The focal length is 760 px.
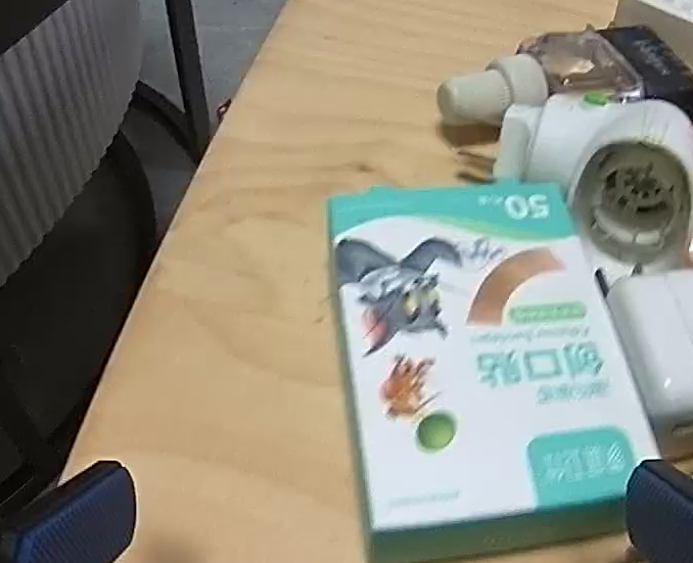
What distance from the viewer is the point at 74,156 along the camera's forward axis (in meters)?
0.451

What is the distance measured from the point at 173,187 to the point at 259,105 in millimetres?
534

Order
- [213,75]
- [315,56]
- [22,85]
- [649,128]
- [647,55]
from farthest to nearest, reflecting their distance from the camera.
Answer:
[213,75] → [22,85] → [315,56] → [647,55] → [649,128]

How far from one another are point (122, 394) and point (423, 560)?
98 mm

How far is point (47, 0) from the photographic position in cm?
28.6

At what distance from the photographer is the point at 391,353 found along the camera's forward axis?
187mm

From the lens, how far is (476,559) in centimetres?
18.3

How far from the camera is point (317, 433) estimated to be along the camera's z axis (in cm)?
20.7

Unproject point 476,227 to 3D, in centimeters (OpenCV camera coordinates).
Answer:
(3.6, -1.5, 21.1)

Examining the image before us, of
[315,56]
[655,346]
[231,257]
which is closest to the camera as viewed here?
[655,346]

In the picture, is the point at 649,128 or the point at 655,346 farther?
the point at 649,128

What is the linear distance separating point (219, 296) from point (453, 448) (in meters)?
0.096

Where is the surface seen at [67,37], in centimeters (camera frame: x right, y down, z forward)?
(-16.3, -14.2, 40.8)

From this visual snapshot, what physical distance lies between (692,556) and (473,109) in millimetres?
188

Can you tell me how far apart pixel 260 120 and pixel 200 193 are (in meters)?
0.043

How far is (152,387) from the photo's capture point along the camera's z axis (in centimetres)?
21.5

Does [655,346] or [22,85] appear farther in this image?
[22,85]

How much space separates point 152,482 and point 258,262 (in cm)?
8.1

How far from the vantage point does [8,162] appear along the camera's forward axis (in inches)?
15.40

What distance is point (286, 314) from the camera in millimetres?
232

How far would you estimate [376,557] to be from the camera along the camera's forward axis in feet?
0.572

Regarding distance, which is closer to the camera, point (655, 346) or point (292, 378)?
point (655, 346)

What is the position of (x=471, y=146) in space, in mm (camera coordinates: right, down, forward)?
(46, -50, 278)
